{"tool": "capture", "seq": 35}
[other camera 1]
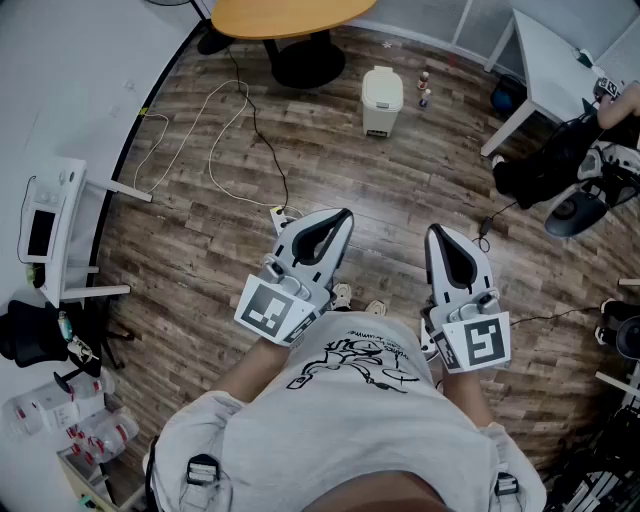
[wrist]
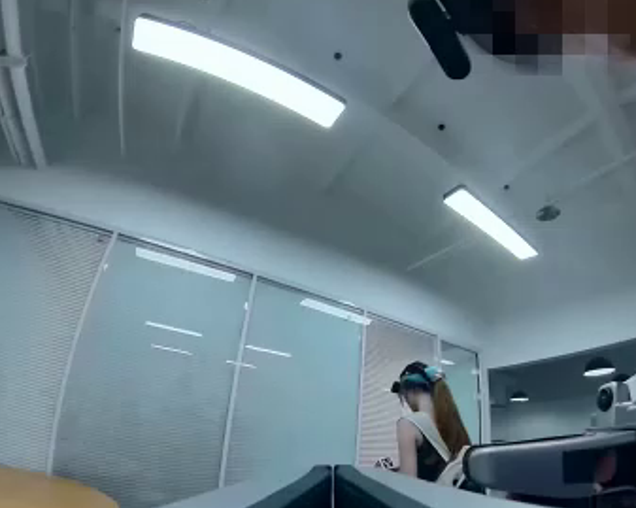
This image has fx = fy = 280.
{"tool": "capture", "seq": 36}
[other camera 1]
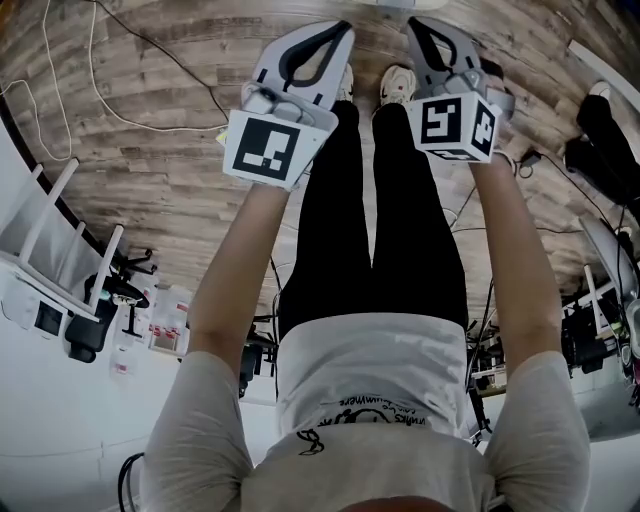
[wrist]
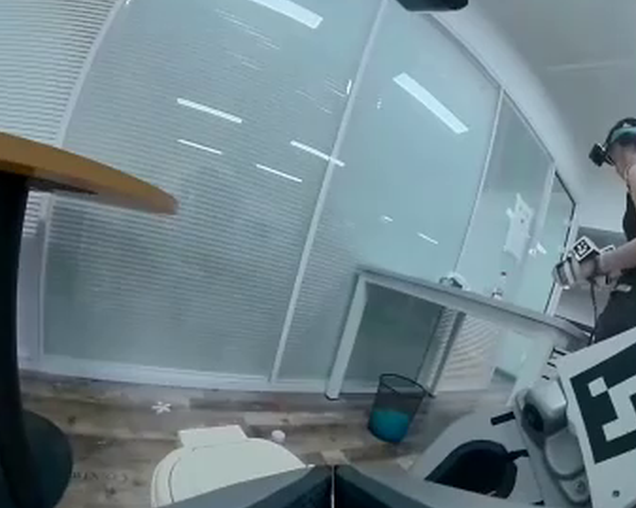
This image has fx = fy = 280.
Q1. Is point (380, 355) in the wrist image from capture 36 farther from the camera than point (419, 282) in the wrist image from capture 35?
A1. Nope.

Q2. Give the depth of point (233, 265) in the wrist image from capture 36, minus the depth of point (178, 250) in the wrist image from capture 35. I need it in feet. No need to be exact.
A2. -3

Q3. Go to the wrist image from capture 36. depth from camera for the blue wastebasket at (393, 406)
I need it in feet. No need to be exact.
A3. 4

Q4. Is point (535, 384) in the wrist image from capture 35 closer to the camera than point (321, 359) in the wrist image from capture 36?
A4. Nope.

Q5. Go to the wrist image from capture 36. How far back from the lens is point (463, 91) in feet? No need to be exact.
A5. 5

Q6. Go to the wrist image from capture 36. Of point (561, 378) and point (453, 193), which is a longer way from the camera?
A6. point (453, 193)

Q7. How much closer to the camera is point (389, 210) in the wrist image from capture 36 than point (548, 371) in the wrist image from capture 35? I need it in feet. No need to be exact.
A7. 9

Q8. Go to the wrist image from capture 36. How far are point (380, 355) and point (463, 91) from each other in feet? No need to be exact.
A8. 6

